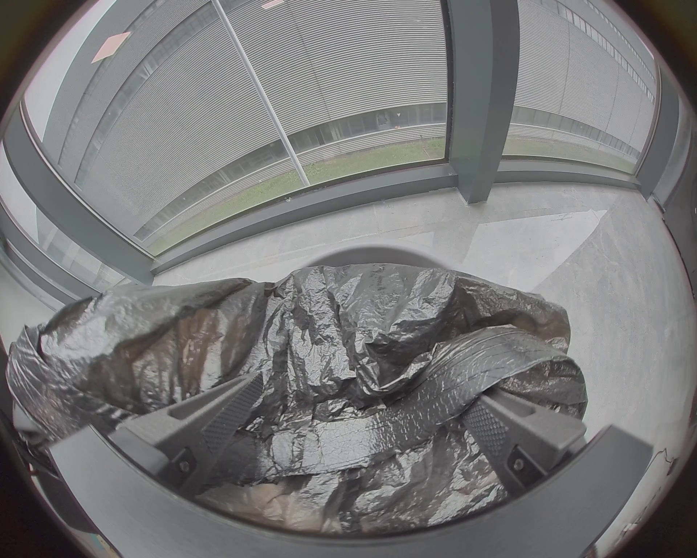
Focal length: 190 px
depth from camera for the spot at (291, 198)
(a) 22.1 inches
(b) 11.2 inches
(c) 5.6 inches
(a)
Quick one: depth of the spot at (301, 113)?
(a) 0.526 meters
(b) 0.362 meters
(b)
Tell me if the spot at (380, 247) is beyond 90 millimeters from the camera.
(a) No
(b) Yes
(b)
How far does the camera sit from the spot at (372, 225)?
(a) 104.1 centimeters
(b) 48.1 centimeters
(b)
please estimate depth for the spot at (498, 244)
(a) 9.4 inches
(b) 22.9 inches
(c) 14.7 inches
(c)
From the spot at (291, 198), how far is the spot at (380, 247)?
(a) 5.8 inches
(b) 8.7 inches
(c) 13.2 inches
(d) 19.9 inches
(d)
